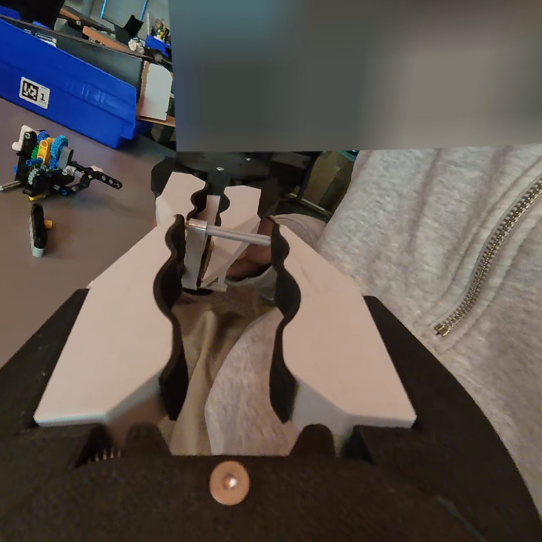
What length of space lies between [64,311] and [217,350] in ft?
0.71

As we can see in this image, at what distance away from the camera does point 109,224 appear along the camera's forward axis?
324mm

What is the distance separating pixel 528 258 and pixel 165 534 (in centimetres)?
18.6

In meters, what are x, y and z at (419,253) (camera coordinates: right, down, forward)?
(0.093, -0.012, 0.223)

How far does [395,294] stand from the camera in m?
0.23

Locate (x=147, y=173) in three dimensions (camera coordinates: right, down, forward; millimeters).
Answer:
(-194, -153, 498)

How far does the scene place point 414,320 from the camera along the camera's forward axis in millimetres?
211

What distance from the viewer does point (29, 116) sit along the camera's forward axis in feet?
1.47

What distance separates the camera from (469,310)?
0.624 feet

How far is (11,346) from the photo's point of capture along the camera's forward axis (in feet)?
0.57

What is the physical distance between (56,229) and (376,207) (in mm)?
269

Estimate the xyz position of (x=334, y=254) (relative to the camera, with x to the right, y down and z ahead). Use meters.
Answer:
(0.049, -0.014, 0.275)

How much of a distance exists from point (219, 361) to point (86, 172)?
220 millimetres

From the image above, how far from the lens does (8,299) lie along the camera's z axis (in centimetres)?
19.4

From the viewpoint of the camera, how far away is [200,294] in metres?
0.30

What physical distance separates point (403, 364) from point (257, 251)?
201 mm

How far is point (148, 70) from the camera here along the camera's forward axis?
498 mm

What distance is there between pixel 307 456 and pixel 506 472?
33 mm
